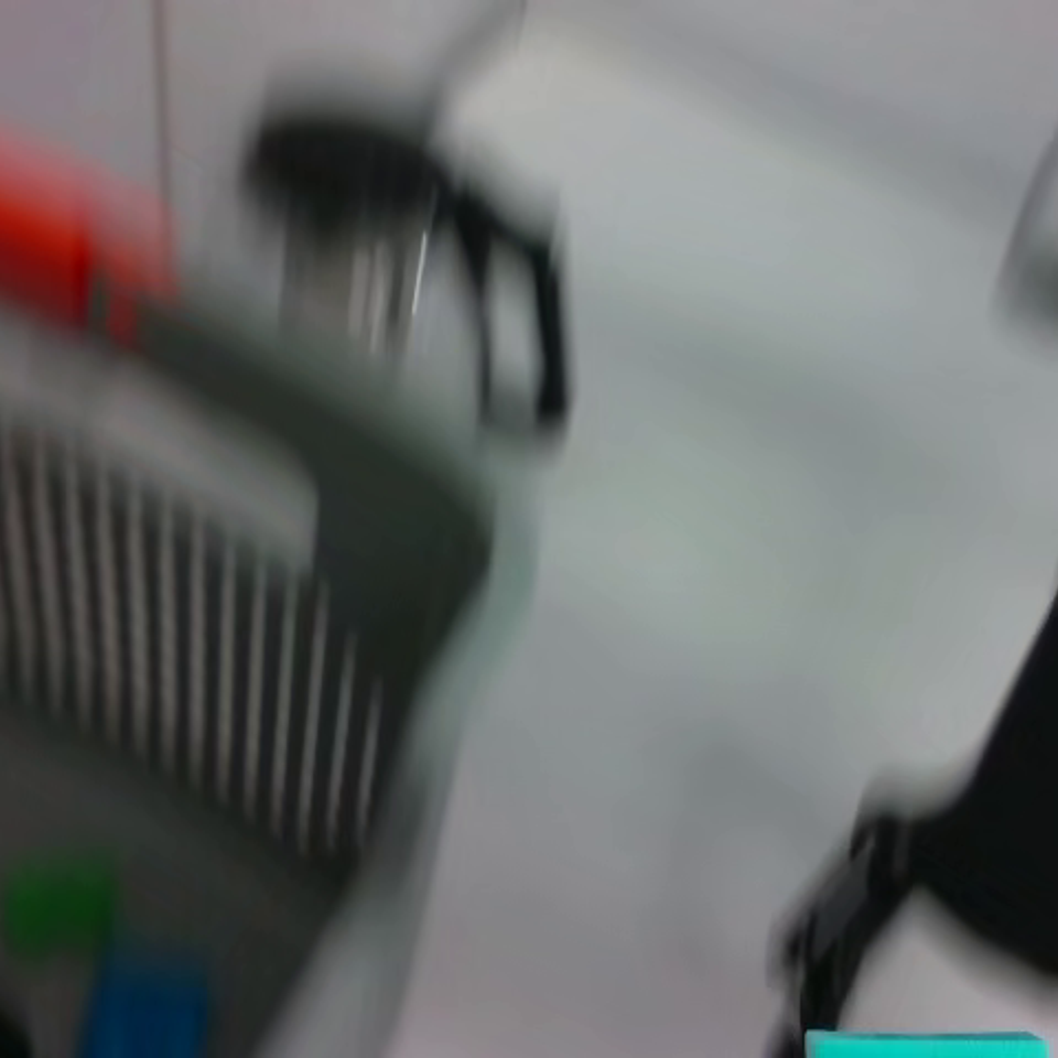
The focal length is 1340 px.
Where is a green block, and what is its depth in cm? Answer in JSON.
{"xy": [60, 902], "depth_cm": 42.7}
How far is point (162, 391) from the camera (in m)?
0.343
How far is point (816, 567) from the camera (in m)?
0.604
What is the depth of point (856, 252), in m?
0.798
